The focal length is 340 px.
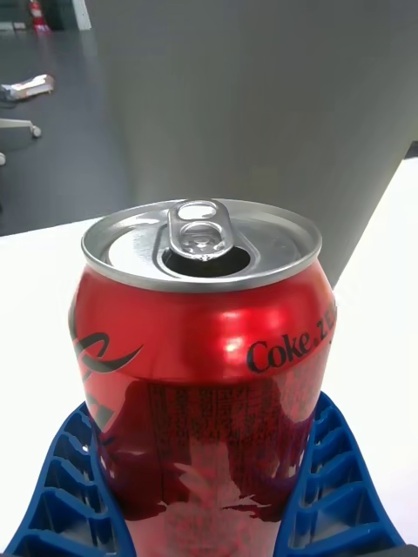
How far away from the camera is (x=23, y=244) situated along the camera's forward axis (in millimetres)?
287

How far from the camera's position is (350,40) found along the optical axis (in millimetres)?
117

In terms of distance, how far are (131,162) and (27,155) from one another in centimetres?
203.3

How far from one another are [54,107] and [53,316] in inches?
104.78

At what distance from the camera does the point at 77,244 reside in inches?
11.41

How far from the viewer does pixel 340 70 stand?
12.4 cm

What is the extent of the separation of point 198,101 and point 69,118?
8.234 feet

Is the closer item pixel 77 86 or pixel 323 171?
pixel 323 171

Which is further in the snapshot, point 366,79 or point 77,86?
point 77,86

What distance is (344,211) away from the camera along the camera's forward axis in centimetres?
18.2

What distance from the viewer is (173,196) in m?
0.18

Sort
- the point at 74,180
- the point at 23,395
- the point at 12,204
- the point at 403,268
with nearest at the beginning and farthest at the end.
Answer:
1. the point at 23,395
2. the point at 403,268
3. the point at 12,204
4. the point at 74,180

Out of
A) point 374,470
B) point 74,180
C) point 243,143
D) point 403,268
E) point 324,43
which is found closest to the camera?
point 324,43

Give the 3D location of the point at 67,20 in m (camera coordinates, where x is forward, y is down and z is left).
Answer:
(3.630, -2.785, 1.501)

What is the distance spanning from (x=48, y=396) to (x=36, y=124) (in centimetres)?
248.2

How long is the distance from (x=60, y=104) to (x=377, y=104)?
2810 mm

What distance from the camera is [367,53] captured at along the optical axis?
0.12 metres

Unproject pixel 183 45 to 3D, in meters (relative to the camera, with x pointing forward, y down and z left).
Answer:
(0.123, -0.085, 0.009)

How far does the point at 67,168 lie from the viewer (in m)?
1.78

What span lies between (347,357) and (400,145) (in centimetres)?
12.8

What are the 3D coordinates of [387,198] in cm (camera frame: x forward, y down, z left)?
(36.3, -8.7, -19.2)

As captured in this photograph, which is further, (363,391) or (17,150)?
(17,150)

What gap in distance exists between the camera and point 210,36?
118 millimetres
